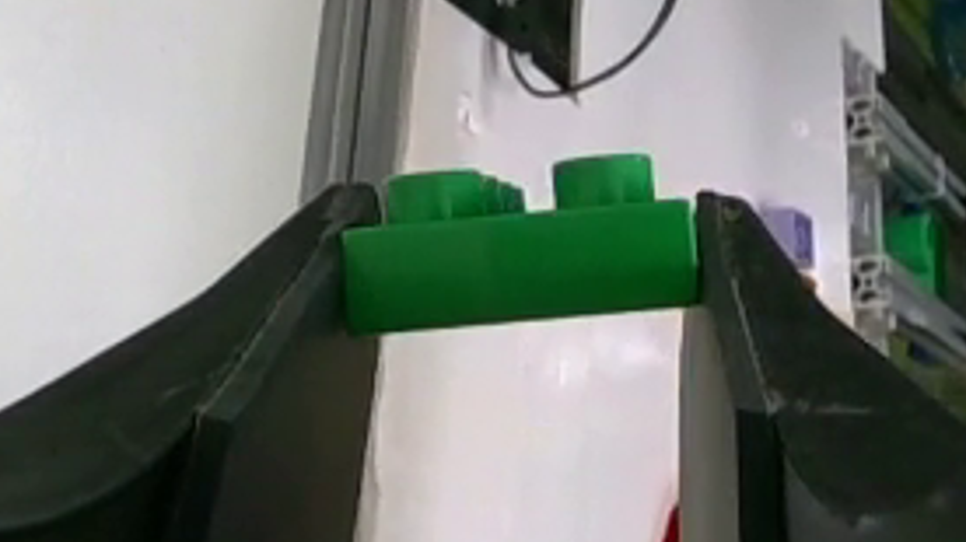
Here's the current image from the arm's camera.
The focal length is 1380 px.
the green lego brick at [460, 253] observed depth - 0.12 m
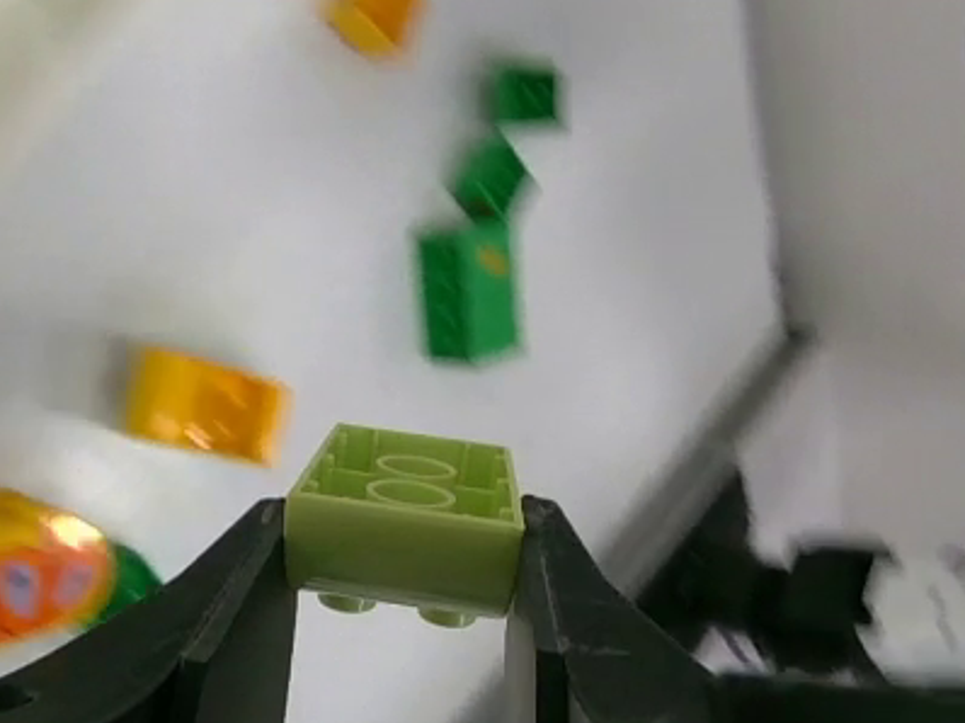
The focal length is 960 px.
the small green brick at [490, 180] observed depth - 0.46 m
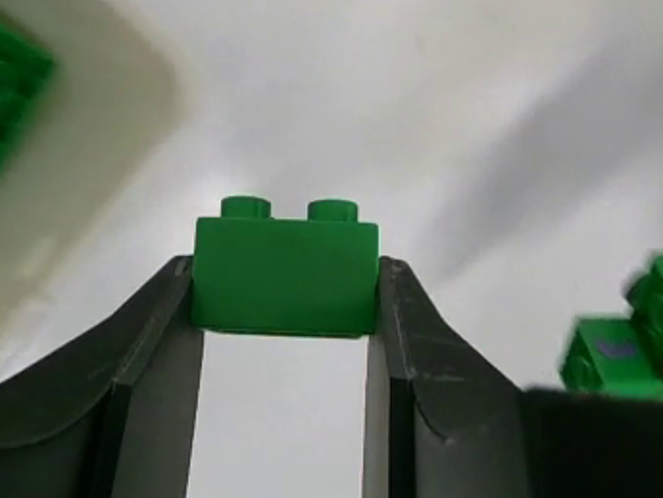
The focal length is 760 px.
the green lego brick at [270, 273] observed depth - 0.13 m
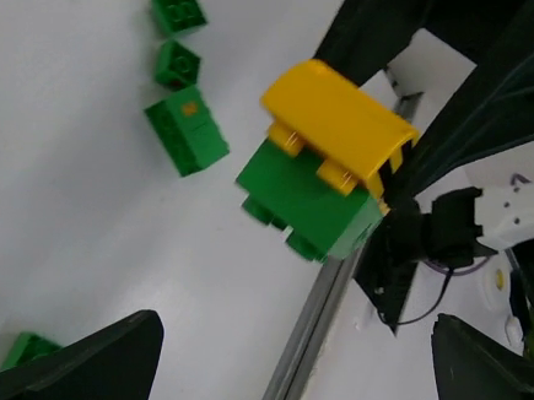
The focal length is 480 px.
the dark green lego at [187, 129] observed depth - 0.39 m
